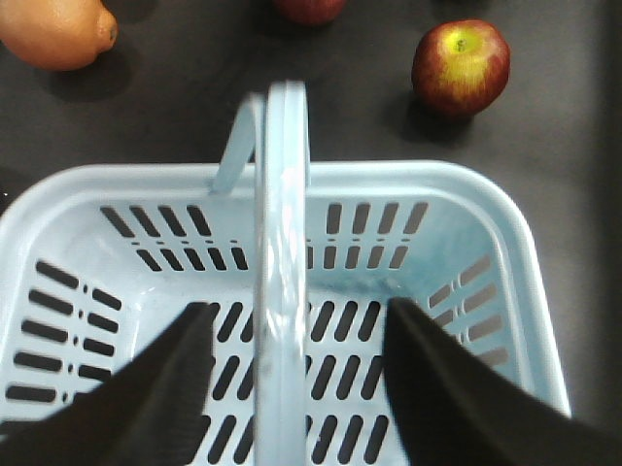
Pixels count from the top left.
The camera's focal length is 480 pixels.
Taken left-right from the claw, the apple at pixel (461,63) is located 0.130 meters right.
To grasp the basket at pixel (109,247), the jaws have to slide left.
In the camera picture, the vertical way to aim at the apple at pixel (461,63) is up.
